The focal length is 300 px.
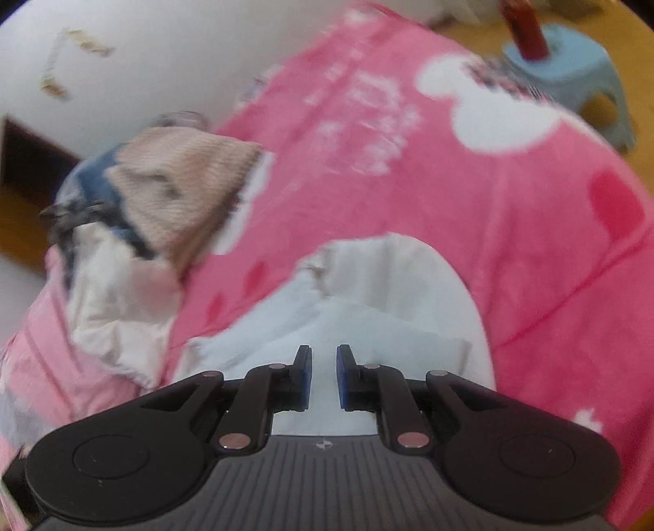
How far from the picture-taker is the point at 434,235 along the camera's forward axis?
185mm

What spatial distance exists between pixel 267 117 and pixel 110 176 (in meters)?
0.344

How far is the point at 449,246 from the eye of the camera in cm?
17.3

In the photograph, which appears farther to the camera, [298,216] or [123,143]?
[123,143]

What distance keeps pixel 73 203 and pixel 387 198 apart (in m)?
0.627

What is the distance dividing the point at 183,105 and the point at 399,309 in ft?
6.021

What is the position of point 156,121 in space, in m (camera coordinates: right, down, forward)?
(-0.377, -0.357, 0.544)

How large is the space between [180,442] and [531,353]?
0.471 feet

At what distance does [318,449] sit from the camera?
56mm

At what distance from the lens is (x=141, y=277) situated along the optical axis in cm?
41.9

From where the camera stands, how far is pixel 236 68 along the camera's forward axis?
1.293 m

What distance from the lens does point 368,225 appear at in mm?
236

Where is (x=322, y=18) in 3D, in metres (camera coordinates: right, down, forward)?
(-0.015, -1.303, 1.111)

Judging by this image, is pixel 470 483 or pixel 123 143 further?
pixel 123 143

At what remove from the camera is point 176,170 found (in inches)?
17.21

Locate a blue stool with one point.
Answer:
[573,70]

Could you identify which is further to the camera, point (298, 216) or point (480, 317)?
point (298, 216)

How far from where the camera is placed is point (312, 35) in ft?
3.887
